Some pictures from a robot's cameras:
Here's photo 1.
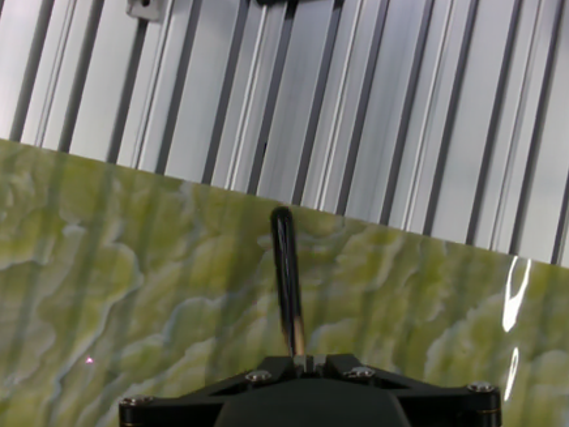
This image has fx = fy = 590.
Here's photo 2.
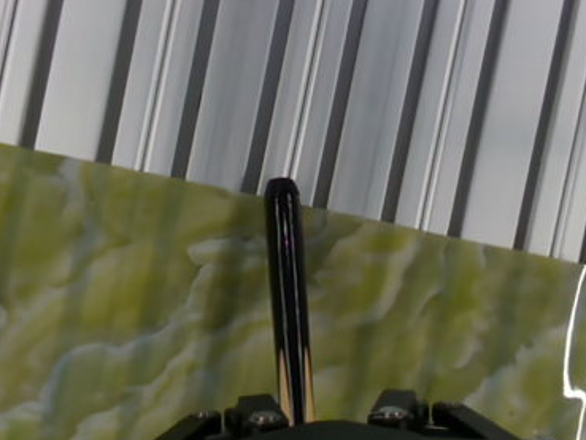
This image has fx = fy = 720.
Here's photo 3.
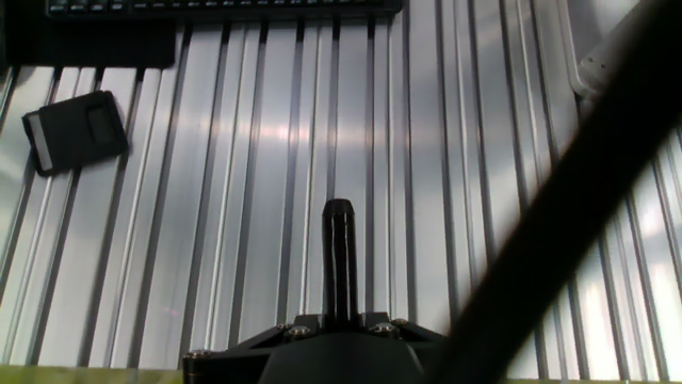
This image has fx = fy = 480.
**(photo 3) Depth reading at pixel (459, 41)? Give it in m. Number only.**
0.559

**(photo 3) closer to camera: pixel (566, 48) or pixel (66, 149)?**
pixel (66, 149)

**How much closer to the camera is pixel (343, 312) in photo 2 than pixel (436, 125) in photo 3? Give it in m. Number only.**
0.112

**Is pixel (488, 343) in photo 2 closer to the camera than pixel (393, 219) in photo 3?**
yes

